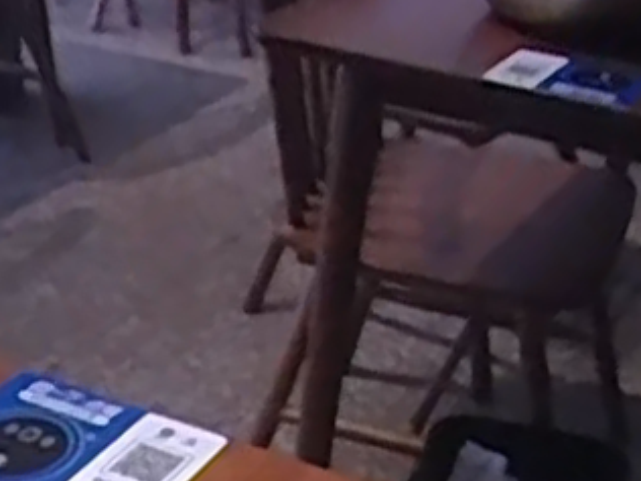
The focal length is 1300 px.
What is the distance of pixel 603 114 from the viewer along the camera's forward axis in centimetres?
105.3

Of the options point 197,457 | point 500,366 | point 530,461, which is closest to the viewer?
point 197,457

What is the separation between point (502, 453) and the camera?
152.2 cm

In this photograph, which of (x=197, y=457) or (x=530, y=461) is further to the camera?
(x=530, y=461)

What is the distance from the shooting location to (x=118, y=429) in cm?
62.8

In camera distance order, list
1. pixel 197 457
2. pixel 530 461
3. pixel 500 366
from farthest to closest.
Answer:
pixel 500 366 → pixel 530 461 → pixel 197 457

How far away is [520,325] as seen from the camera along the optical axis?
1802 mm

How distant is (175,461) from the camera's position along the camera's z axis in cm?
60.2

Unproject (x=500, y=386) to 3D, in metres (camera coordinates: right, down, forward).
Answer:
(0.321, 0.260, 2.297)

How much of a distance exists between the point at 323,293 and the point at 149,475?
907 millimetres

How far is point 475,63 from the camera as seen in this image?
1.465 meters

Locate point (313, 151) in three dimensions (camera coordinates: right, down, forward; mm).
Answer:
(-8, -101, 1493)

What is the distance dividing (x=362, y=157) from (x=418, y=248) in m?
0.410

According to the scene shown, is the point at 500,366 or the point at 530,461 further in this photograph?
the point at 500,366

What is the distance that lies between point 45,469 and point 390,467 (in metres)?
1.318

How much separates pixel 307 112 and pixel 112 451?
0.916 meters

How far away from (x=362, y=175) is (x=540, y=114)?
10.64 inches

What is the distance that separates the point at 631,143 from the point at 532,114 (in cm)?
11.1

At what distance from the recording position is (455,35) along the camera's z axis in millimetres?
1470

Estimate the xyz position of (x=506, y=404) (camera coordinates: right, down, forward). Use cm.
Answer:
(33.6, 29.7, 232.8)

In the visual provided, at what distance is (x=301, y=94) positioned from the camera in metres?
1.481

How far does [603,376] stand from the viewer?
2080mm
